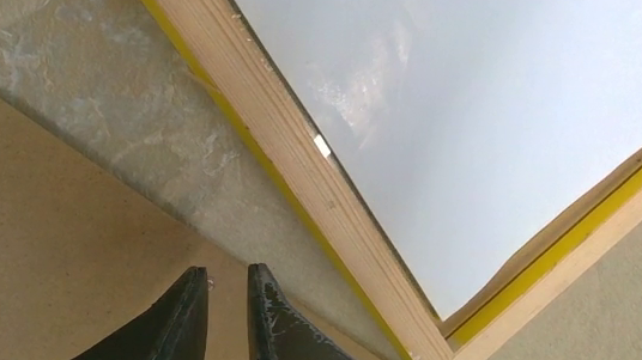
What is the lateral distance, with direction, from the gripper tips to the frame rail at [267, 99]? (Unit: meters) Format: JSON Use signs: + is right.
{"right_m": 0.011}

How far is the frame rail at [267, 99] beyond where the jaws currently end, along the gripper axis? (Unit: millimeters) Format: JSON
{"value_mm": 39}

